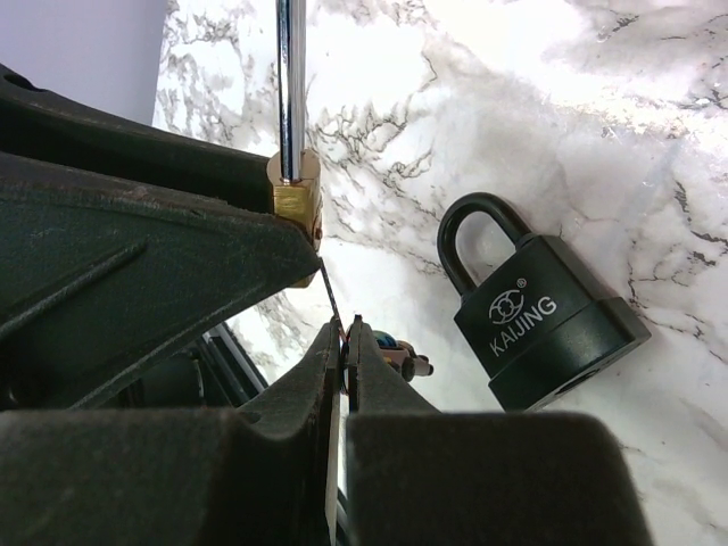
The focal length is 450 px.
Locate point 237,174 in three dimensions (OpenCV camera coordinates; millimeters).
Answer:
(-33, -26, 113)

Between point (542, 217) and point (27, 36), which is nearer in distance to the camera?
point (542, 217)

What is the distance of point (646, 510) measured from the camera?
15.7 centimetres

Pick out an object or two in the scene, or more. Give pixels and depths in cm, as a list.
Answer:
- brass padlock [296,200]: 9.7 cm
- black padlock [540,324]: 15.4 cm

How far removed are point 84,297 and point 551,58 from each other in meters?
0.18

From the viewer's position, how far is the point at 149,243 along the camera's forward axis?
0.298ft

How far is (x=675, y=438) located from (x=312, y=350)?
0.13 metres

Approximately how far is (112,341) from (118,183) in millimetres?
36

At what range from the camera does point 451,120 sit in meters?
0.21

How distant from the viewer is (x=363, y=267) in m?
0.26

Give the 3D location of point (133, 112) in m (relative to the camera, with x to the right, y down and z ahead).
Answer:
(-0.281, -0.196, 0.532)

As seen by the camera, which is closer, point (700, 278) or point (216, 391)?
point (700, 278)

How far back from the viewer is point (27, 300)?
0.09 meters

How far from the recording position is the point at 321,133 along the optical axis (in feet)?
0.93

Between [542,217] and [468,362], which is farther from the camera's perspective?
[468,362]

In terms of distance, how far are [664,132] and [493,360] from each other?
98 mm

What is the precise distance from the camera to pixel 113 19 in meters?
0.47

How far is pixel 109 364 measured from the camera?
10.1 centimetres
